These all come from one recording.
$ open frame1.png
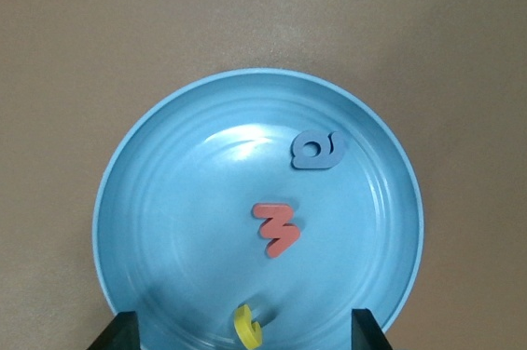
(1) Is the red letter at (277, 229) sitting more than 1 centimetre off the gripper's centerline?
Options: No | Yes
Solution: Yes
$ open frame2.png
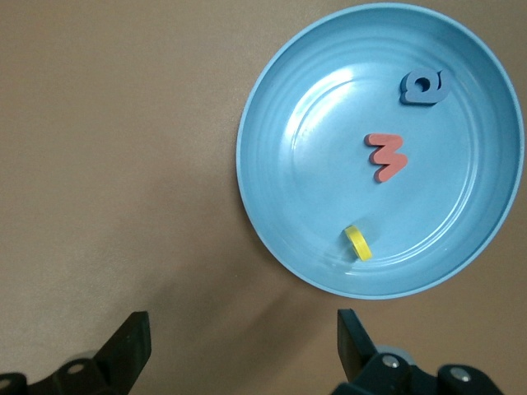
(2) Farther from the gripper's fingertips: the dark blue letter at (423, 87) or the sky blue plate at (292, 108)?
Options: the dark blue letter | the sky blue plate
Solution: the dark blue letter
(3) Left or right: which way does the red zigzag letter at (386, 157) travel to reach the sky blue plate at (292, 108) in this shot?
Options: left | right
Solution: left
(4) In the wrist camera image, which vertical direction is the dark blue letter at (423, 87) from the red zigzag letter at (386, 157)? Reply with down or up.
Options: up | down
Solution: up
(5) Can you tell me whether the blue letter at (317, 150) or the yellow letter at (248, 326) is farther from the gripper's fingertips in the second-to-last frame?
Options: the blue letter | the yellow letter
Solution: the blue letter
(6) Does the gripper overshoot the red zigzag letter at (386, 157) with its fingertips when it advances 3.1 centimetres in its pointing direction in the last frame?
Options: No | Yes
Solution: No
